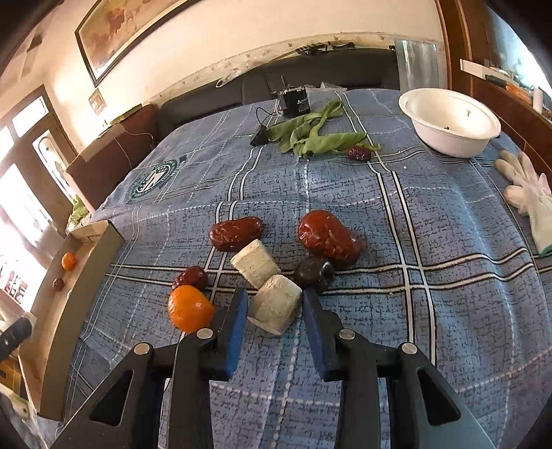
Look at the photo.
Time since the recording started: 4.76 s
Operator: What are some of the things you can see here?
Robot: Small fruits, pale chunks, green leaves, white bowl, glove, cardboard box
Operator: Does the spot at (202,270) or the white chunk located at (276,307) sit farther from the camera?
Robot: The spot at (202,270).
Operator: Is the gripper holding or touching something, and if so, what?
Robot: A pale, whitish chunk
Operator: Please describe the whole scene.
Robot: Two dark gripper fingers reach over a table covered with a blue, striped, denim-like cloth. A small group of red, orange, dark and pale pieces sits in the middle, with green leaves behind them. A white bowl and a pale glove are on the right, and an open cardboard box is on the left.
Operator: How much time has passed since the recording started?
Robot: 4.76 seconds have passed since the recording started.
